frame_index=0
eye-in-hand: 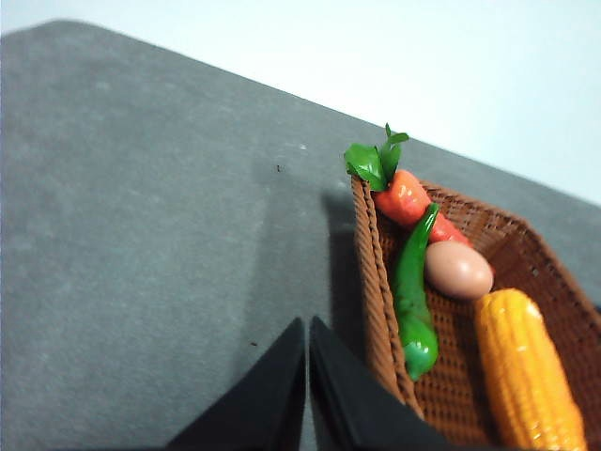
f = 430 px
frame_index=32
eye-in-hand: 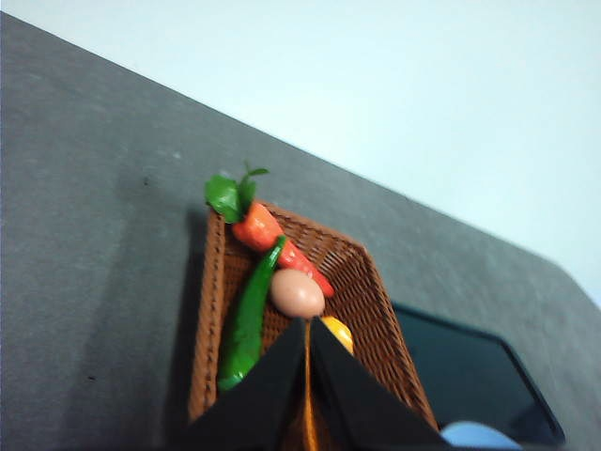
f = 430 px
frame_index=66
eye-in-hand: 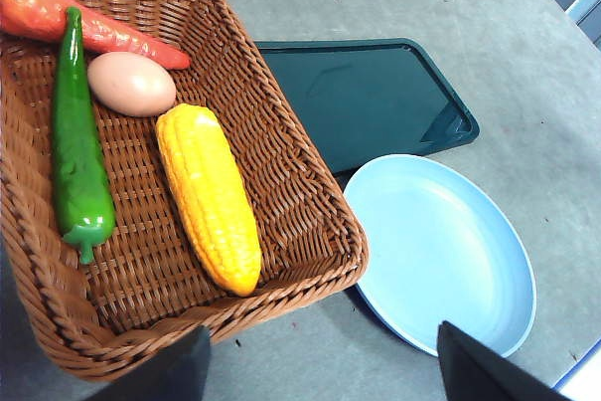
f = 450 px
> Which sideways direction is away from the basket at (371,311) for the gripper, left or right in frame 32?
left
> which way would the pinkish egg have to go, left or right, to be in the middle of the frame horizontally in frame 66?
right
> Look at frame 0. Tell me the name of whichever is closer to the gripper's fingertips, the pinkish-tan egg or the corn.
corn
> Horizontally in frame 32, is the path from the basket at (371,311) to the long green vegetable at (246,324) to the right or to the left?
left
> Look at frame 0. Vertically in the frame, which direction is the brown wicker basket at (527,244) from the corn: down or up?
up
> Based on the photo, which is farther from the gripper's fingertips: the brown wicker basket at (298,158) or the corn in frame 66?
brown wicker basket
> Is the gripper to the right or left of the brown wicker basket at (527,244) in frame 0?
left
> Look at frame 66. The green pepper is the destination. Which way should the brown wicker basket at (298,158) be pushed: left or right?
left
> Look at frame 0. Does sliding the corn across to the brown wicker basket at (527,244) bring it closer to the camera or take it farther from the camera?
farther
